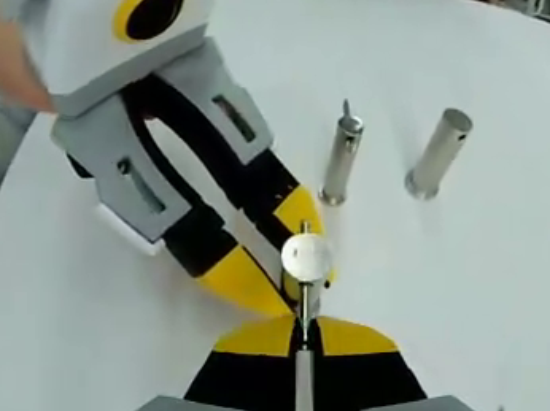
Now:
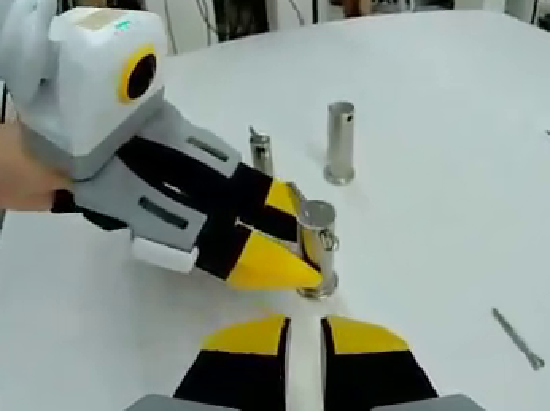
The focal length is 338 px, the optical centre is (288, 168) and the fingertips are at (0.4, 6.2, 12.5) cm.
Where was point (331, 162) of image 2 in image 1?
[418, 169]
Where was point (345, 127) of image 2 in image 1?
[452, 144]
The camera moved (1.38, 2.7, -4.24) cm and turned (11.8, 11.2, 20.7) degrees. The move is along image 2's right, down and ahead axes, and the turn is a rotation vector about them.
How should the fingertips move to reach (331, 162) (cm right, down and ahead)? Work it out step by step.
In image 1: (418, 169)
Lens distortion: small
With the camera's turn undone = (418, 169) rotated by (-11.8, -11.2, -20.7) degrees = (353, 203)
Parallax in y = 203 - 162 = 41 px
Pixels from centre = 203 - 168 = 35 px
Depth = (focal length * move down - pixels from centre * move ahead) / parallax = (338 * 2.7 - 35 * (-4.24)) / 41 = (912.6 - (-148.4)) / 41 = 1061 / 41 = 25.9 cm
Right of the camera = (x - centre x) * depth / focal length = (331 - 288) * 25.9 / 338 = 3.3 cm
Down from the camera = (y - centre y) * depth / focal length = (162 - 168) * 25.9 / 338 = -0.5 cm
From the fingertips = (right, down, depth) - fingertips = (3.3, -0.5, 25.9) - (0.4, 6.2, 12.5) = (2.9, -6.7, 13.4) cm
Between the fingers? no
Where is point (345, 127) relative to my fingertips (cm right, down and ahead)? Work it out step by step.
In image 1: (452, 144)
Lens distortion: too large to triangulate
Estimated depth ~ 23.8 cm
Right of the camera = (x - centre x) * depth / focal length = (345 - 288) * 23.8 / 338 = 4.0 cm
Down from the camera = (y - centre y) * depth / focal length = (127 - 168) * 23.8 / 338 = -2.9 cm
From the fingertips = (right, down, depth) - fingertips = (4.0, -2.9, 23.8) - (0.4, 6.2, 12.5) = (3.6, -9.1, 11.3) cm
Between the fingers? no
